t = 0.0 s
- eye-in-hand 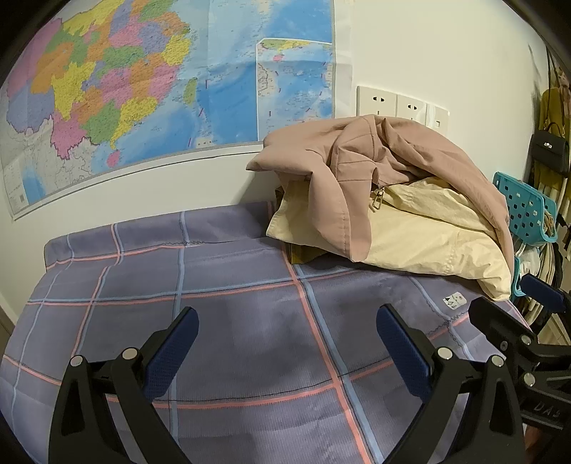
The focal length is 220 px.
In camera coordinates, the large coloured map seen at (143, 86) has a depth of 23 cm.
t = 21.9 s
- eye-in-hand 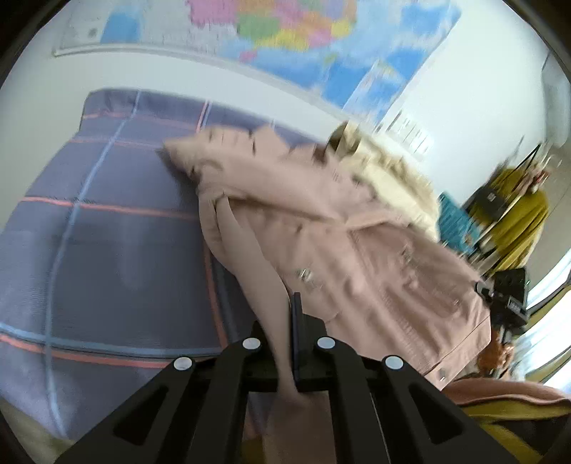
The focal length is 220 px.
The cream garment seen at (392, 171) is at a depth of 51 cm.
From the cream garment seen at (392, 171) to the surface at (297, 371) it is 56 cm.
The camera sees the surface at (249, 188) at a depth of 24 cm.
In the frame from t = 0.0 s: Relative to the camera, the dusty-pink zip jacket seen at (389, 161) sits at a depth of 30 cm.
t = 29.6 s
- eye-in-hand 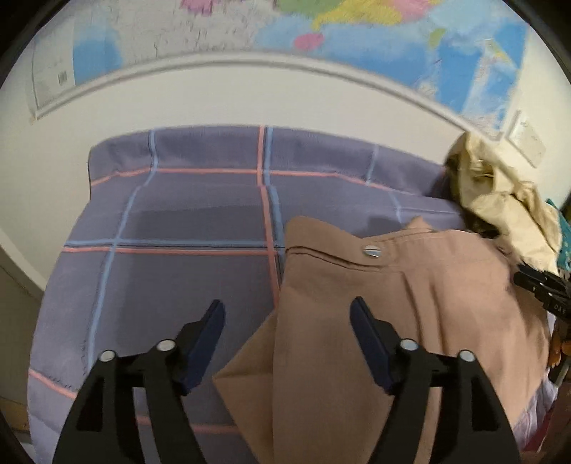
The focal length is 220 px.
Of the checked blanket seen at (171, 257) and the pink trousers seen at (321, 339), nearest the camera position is the pink trousers.
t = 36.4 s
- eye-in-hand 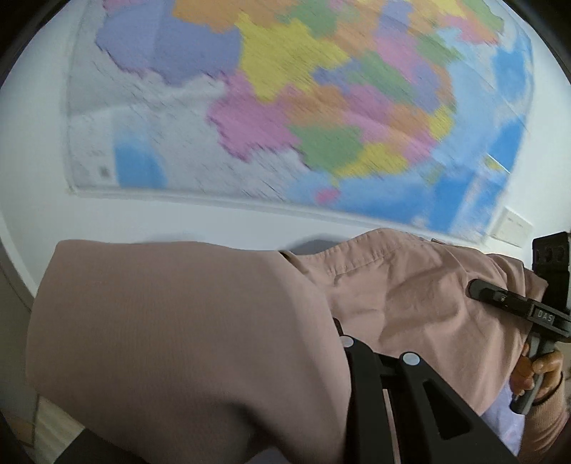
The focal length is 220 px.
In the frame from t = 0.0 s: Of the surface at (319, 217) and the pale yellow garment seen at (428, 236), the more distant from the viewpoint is the pale yellow garment seen at (428, 236).
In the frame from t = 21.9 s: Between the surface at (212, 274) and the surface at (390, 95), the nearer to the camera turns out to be the surface at (212, 274).
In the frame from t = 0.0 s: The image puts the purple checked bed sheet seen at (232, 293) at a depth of 29 cm.
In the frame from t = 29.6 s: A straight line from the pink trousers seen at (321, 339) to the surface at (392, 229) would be 17 cm long.
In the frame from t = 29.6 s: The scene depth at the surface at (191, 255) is 18 cm.
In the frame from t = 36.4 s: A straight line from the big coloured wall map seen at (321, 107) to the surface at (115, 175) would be 35 cm long.
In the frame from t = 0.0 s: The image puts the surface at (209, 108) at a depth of 28 cm.
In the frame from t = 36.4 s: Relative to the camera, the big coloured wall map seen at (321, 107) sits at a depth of 24 cm.
